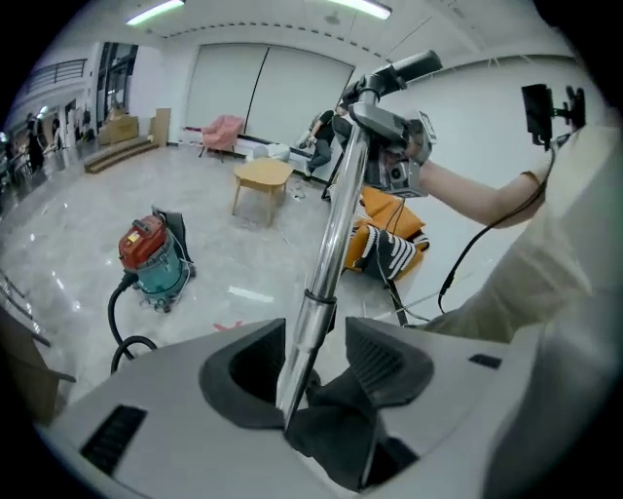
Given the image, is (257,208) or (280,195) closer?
(257,208)

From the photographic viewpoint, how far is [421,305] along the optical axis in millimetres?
1014

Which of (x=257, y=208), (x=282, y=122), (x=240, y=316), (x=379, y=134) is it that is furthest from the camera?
(x=282, y=122)

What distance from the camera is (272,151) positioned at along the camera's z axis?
238.7 cm

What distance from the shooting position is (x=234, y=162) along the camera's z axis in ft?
8.269

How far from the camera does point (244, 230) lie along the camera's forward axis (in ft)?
4.350

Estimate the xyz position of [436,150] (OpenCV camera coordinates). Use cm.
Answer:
(131.4, -104.6, 112.2)

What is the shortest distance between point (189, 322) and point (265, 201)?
1.575 meters

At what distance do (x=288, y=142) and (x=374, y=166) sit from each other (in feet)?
11.104

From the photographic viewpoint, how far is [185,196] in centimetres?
135.1

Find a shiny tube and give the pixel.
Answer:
(336, 245)

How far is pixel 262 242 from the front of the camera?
51.25 inches

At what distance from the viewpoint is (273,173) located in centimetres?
140.8

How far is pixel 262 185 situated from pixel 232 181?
114.1cm

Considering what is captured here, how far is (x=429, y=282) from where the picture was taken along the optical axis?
1012mm

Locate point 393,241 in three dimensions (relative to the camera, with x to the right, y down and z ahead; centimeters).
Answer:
(59.6, -5.1, 101.6)

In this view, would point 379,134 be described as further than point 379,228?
No

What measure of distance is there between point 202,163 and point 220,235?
6.912 feet
